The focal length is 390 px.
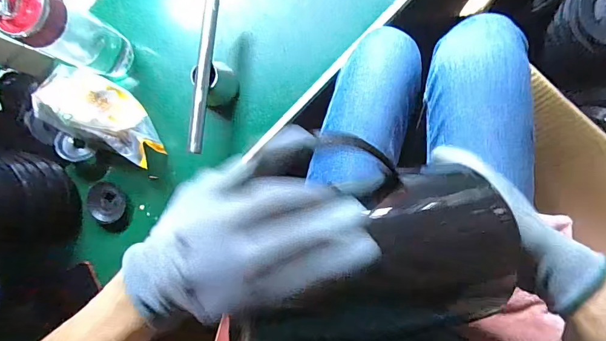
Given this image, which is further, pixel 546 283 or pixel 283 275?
pixel 546 283

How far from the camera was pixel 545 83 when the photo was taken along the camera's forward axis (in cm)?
52.4

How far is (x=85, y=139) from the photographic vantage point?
57.0cm

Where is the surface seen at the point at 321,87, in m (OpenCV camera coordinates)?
(0.025, -0.113, 0.536)

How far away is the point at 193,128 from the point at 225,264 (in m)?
0.334

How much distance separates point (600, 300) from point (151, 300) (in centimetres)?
31.7

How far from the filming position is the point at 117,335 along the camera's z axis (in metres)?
0.249

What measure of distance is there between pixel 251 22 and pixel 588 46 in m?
0.479

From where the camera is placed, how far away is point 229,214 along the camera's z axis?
205 millimetres

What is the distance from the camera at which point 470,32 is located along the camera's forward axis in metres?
0.419

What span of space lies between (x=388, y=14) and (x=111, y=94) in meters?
0.402

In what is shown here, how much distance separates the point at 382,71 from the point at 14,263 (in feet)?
1.909

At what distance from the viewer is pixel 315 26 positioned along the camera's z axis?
55.5 centimetres

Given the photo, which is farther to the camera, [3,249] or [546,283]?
[3,249]

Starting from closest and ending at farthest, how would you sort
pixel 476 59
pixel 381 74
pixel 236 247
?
pixel 236 247 → pixel 476 59 → pixel 381 74

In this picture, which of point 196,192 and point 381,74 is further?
point 381,74

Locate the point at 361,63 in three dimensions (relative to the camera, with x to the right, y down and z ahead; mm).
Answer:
(72, -129, 476)

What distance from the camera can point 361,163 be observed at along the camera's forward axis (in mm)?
254

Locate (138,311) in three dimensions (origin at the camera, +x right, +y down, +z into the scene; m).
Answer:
(-0.109, 0.093, 0.251)

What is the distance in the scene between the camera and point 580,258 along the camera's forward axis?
0.907 ft

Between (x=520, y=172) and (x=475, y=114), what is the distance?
79mm

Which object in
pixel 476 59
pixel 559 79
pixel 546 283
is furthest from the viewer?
pixel 559 79

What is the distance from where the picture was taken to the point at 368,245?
0.720ft
